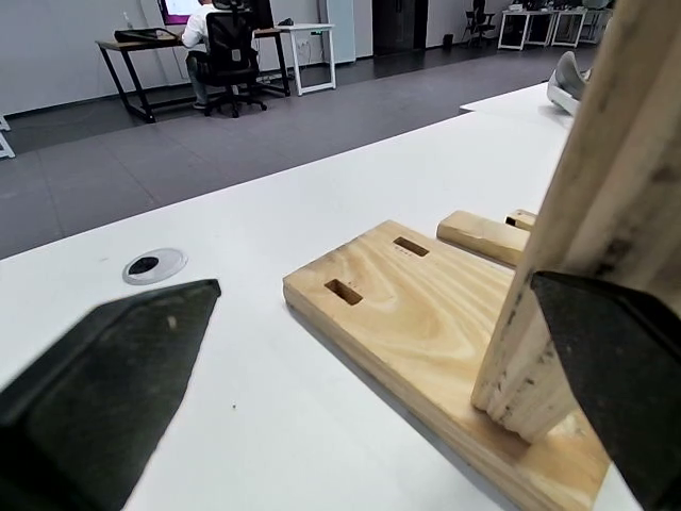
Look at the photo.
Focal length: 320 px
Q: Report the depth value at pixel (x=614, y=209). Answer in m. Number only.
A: 0.086
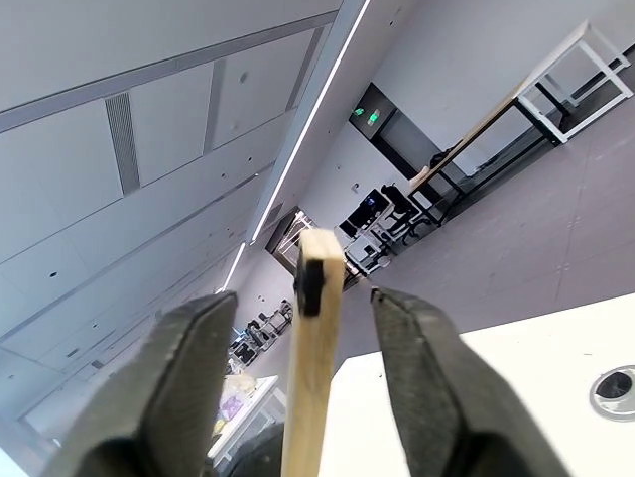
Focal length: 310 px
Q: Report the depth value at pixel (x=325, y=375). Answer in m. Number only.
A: 0.102
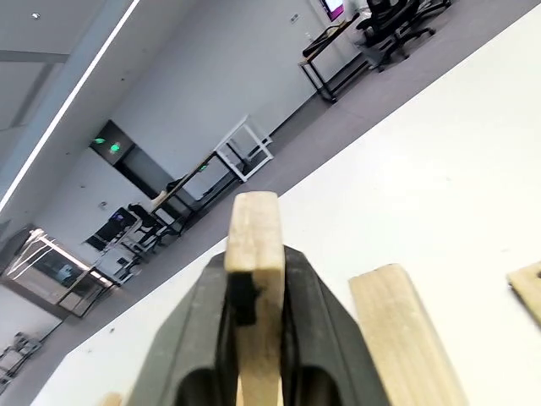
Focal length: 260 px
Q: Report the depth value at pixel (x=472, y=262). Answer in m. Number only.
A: 0.171
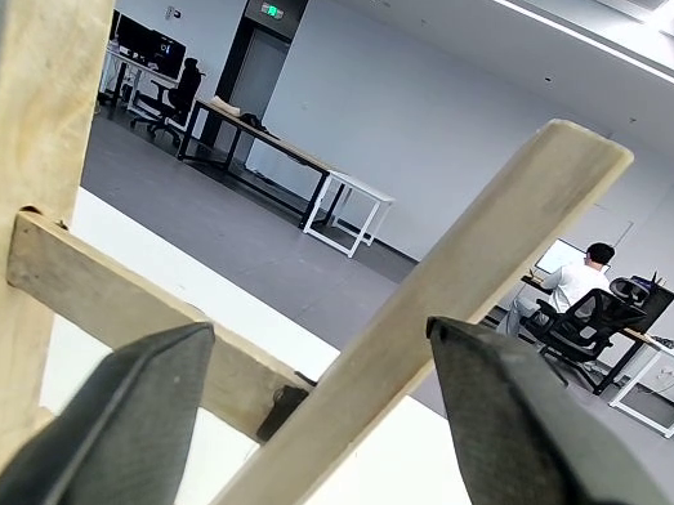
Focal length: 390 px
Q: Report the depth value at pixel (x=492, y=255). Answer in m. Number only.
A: 0.105
